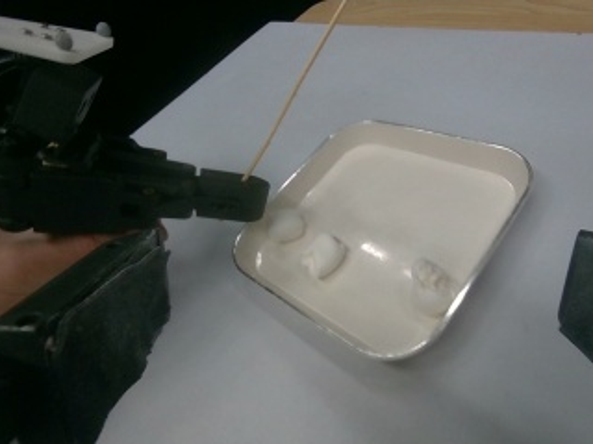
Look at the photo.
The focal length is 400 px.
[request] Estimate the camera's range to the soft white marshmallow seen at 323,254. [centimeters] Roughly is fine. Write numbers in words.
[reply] Twenty-four centimetres.
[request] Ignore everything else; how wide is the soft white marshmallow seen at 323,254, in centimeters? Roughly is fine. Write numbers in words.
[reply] Three centimetres.
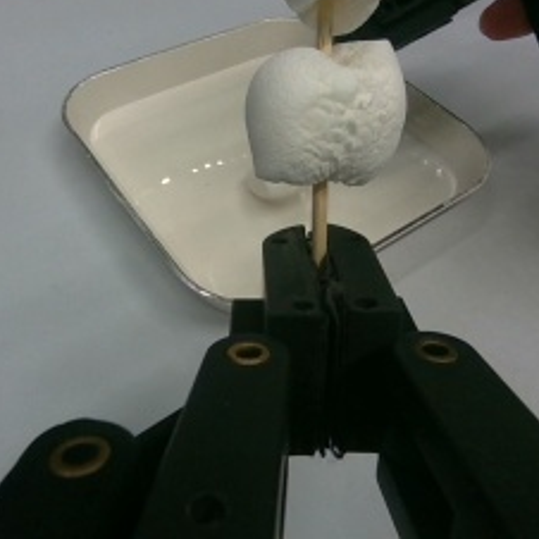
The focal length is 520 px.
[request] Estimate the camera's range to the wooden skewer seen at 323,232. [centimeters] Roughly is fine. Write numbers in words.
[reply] Ten centimetres.
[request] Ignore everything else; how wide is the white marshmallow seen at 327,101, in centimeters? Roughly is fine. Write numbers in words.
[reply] Three centimetres.
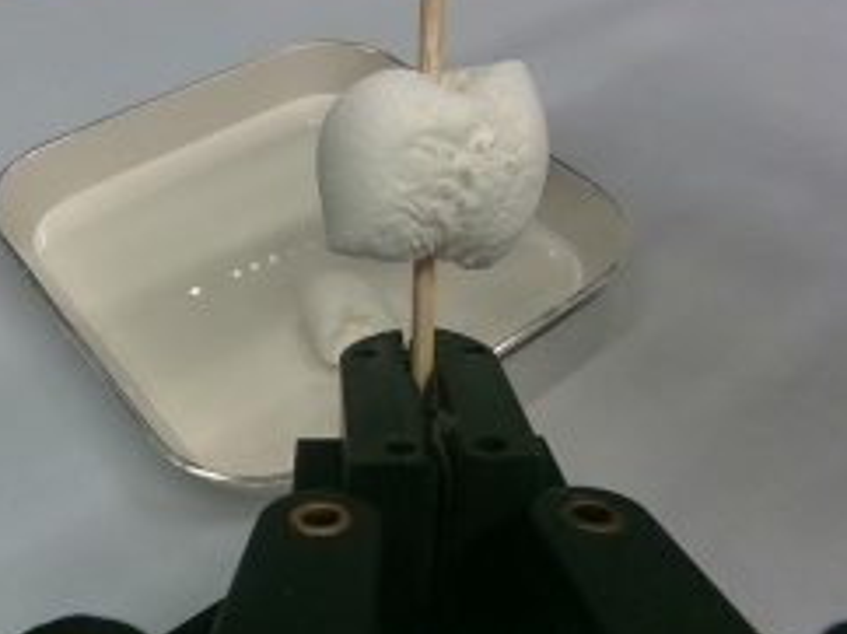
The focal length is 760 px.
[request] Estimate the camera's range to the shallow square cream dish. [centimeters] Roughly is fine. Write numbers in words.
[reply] Twenty-five centimetres.
